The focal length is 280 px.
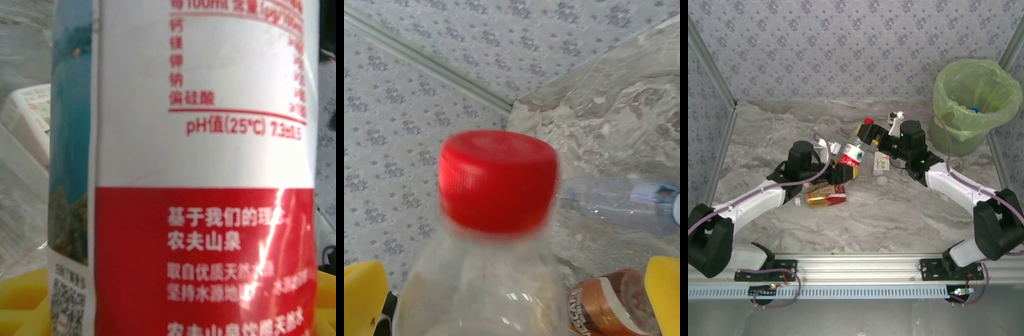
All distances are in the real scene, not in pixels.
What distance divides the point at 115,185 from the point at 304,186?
38mm

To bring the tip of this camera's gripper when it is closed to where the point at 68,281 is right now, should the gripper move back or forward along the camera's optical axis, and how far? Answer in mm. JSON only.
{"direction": "back", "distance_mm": 40}

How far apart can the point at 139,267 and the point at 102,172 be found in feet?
0.061

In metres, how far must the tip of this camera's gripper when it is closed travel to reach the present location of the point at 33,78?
0.299

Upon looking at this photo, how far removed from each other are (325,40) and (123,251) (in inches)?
5.05

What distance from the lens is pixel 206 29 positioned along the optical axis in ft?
0.162

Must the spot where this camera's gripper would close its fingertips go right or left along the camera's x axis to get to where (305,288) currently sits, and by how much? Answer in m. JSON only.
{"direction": "right", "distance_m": 0.024}

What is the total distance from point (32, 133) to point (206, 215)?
0.223 m

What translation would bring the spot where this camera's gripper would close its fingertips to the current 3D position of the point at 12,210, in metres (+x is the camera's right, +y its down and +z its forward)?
(-0.135, 0.002, 0.141)

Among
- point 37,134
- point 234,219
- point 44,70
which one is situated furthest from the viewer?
point 44,70

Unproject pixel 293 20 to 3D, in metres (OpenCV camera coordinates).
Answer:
(0.025, -0.029, 0.054)

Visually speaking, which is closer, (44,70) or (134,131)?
(134,131)

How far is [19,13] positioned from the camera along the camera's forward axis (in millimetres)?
340

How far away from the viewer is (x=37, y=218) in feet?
0.803

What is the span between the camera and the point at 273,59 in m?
0.052

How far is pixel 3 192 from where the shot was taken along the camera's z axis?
0.774 ft

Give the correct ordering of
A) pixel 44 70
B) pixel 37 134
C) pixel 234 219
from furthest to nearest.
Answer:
pixel 44 70, pixel 37 134, pixel 234 219

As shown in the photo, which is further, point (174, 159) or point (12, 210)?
point (12, 210)

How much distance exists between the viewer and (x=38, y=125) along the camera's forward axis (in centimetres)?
23.3

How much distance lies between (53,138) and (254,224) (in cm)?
4.6

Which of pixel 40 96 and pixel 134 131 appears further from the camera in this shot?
pixel 40 96

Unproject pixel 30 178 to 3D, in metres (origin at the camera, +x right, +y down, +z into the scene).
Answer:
(-0.128, 0.010, 0.258)

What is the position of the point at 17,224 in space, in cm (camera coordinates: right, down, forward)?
(-12.8, 4.8, 23.2)

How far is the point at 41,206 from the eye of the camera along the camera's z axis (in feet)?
0.825

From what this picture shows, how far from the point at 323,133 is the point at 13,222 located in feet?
2.108

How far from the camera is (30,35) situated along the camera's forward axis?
1.099ft

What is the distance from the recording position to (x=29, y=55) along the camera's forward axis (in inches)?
12.58
